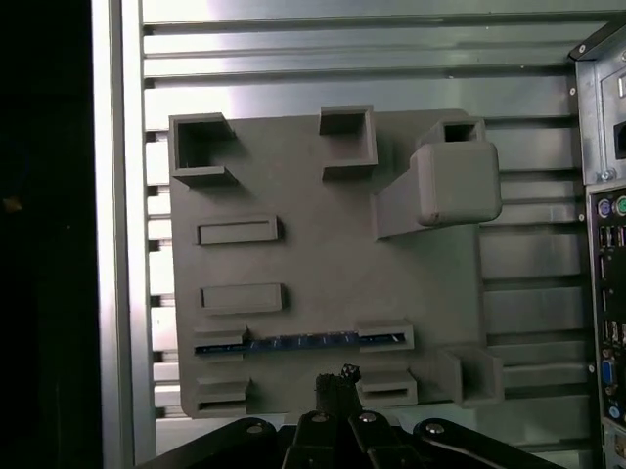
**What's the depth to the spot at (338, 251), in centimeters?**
It's 27.2 cm away.

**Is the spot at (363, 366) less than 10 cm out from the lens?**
nope

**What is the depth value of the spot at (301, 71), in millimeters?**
Depth: 284 mm.

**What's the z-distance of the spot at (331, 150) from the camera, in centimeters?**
The camera is 27.4 cm from the spot at (331, 150).

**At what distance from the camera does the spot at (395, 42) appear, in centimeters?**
The depth is 28.6 cm.

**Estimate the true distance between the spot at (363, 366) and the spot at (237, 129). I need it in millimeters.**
Approximately 190 mm.

